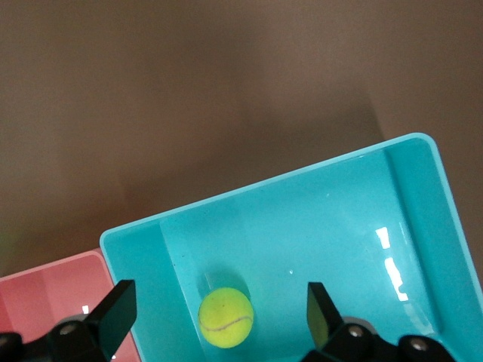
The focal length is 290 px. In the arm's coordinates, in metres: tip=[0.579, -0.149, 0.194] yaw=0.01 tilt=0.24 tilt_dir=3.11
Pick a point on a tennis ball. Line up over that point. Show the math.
Tennis ball: at (225, 317)
Where the gripper would land: (271, 214)
Offset right in the picture: about -0.043 m
Offset up in the picture: about -0.106 m
Picture right, in the arm's axes = (cos(yaw), sin(yaw)) = (cos(0.01), sin(0.01)) = (1.000, 0.010)
Picture up, in the arm's axes = (-sin(yaw), cos(yaw)) = (-0.010, 1.000)
Move = offset right * picture right + offset up * picture up = -0.043 * (1.000, 0.010) + (-0.106) * (-0.010, 1.000) = (-0.042, -0.106) m
Goal = tip + move = (0.579, -0.149) + (-0.042, -0.106) = (0.537, -0.255) m
Distance to move = sqrt((-0.042)^2 + (-0.106)^2) = 0.114 m
Lined up to begin with (within 0.02 m)? 0.114 >= 0.02, so no
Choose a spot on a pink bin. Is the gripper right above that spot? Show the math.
Pink bin: at (45, 302)
Where the gripper would land: (271, 214)
Offset right in the picture: about -0.351 m
Offset up in the picture: about -0.153 m
Picture right, in the arm's axes = (cos(yaw), sin(yaw)) = (cos(0.01), sin(0.01)) = (1.000, 0.010)
Picture up, in the arm's axes = (-sin(yaw), cos(yaw)) = (-0.010, 1.000)
Move = offset right * picture right + offset up * picture up = -0.351 * (1.000, 0.010) + (-0.153) * (-0.010, 1.000) = (-0.349, -0.157) m
Goal = tip + move = (0.579, -0.149) + (-0.349, -0.157) = (0.230, -0.306) m
Distance to move = sqrt((-0.349)^2 + (-0.157)^2) = 0.383 m
Lined up (within 0.02 m)? 0.383 >= 0.02, so no
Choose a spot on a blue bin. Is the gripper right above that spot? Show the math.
Blue bin: at (324, 226)
Where the gripper would land: (271, 214)
Offset right in the picture: about 0.063 m
Offset up in the picture: about -0.013 m
Picture right, in the arm's axes = (cos(yaw), sin(yaw)) = (cos(0.01), sin(0.01)) = (1.000, 0.010)
Picture up, in the arm's axes = (-sin(yaw), cos(yaw)) = (-0.010, 1.000)
Move = offset right * picture right + offset up * picture up = 0.063 * (1.000, 0.010) + (-0.013) * (-0.010, 1.000) = (0.063, -0.012) m
Goal = tip + move = (0.579, -0.149) + (0.063, -0.012) = (0.642, -0.161) m
Distance to move = sqrt(0.063^2 + (-0.012)^2) = 0.064 m
Lined up (within 0.02 m)? 0.064 >= 0.02, so no
